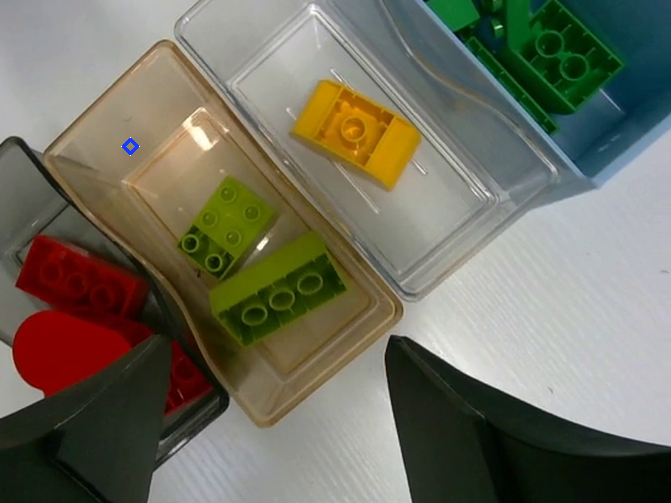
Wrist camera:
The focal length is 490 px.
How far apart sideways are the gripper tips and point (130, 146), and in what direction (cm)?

Something like 7.9 cm to the left.

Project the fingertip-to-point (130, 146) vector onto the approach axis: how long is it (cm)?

14.0 cm.

